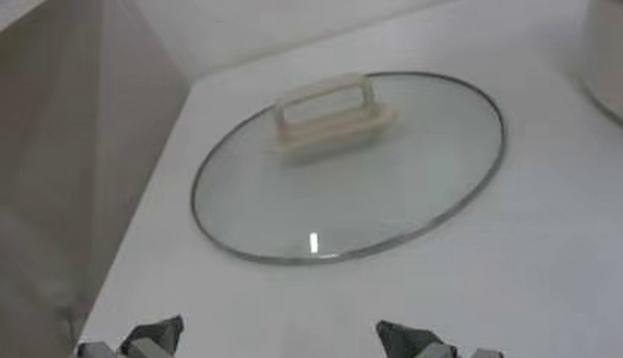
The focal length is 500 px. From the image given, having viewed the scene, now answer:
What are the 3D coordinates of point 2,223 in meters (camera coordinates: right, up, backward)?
(-0.607, -0.086, -0.908)

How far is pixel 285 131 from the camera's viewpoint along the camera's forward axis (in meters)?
0.440

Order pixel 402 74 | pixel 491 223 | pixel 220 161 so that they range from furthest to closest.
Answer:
pixel 402 74
pixel 220 161
pixel 491 223

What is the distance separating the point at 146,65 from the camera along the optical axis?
2.387ft

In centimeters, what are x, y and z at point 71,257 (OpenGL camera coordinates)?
(-49.1, -16.1, -96.0)

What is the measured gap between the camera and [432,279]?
311mm

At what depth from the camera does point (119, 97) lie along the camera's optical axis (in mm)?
757

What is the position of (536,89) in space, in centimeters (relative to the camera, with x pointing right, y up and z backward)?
(19.1, 7.6, -44.9)

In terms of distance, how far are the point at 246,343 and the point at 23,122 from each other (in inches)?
26.69

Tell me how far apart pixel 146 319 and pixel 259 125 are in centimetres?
25.4

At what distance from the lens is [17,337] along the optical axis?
3.653 ft

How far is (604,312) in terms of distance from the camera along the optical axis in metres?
0.265

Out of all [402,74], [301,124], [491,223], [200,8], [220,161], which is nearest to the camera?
[491,223]

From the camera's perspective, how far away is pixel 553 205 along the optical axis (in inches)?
13.22

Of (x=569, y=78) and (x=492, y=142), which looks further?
(x=569, y=78)

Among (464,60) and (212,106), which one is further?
(212,106)

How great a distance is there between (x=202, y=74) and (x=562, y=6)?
46.3 centimetres

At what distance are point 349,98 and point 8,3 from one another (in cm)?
34.2

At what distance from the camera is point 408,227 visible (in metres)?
0.349

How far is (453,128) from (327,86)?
0.111m

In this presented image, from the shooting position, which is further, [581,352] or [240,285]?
[240,285]

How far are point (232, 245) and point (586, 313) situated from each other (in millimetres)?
234

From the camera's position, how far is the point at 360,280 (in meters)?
0.324
